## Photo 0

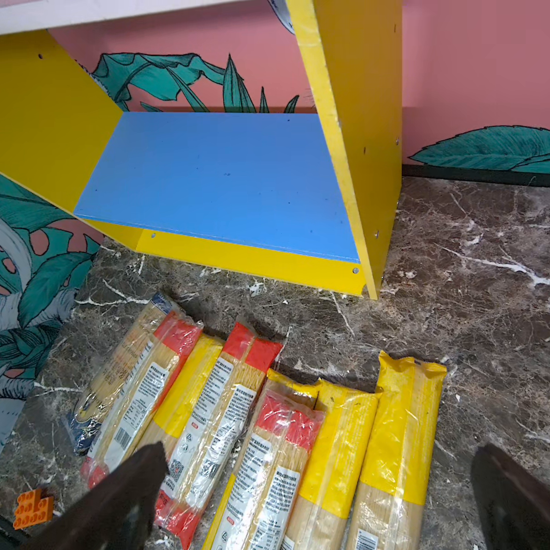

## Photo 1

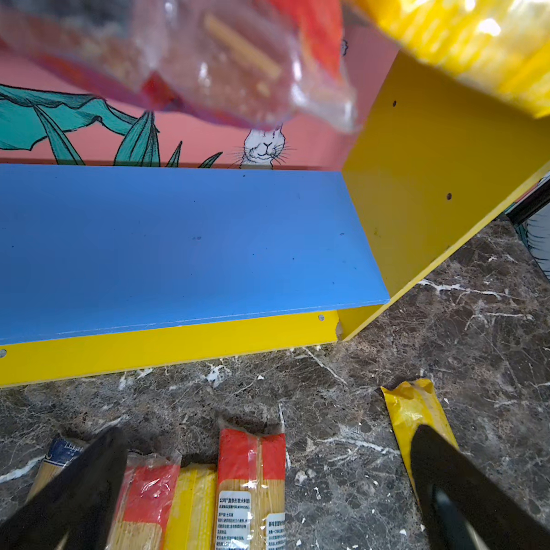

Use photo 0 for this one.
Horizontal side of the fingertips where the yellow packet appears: right
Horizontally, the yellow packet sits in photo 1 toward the left.
